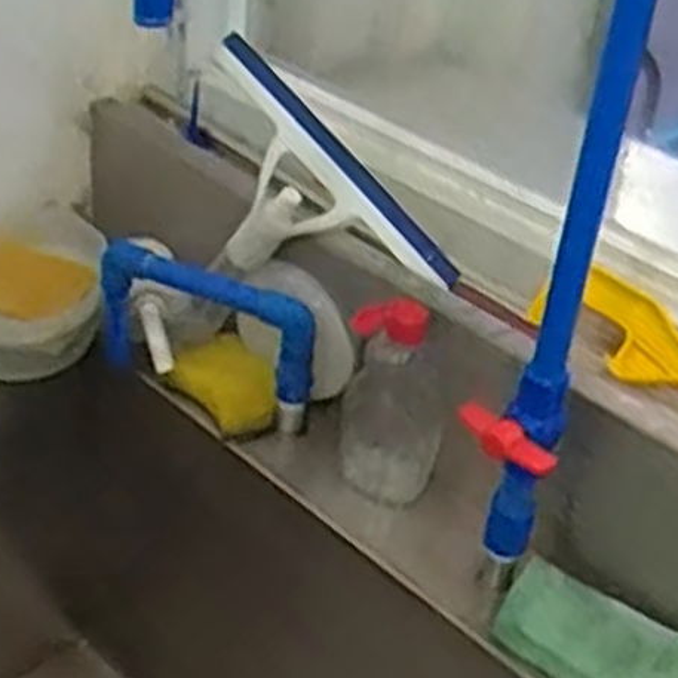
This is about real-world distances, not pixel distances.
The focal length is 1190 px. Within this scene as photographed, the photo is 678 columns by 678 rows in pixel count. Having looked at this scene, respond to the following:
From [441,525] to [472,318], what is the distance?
16.7 cm

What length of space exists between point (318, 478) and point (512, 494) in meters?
0.21

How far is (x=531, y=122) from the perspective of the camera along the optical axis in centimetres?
130.6

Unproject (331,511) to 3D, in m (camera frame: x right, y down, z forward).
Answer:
(-0.006, 0.134, 0.940)

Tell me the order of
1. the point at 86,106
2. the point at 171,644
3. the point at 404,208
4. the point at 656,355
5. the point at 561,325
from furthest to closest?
the point at 171,644
the point at 86,106
the point at 404,208
the point at 656,355
the point at 561,325

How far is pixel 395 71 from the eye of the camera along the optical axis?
122.2 cm

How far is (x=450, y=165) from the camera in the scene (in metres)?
0.91

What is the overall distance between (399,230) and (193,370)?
20.8cm

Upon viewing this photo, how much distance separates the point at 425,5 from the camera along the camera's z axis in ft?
4.09

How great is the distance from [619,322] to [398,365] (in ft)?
0.50

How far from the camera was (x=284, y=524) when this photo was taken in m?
1.20

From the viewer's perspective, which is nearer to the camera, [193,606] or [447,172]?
[447,172]

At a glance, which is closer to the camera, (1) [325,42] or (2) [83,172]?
(2) [83,172]

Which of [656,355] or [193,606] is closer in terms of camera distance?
[656,355]

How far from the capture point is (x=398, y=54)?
3.991ft

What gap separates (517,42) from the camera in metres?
1.25

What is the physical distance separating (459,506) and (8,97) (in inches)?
21.95

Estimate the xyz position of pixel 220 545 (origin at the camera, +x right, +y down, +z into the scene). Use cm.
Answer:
(-12.2, 21.1, 123.2)

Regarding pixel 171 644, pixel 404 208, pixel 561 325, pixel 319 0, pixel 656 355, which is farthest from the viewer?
pixel 171 644

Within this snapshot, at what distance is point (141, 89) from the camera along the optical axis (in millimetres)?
1111

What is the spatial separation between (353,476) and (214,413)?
125 mm

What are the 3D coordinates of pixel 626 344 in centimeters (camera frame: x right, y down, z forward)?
(19.3, 0.4, 80.3)

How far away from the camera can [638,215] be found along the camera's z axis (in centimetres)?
100.9
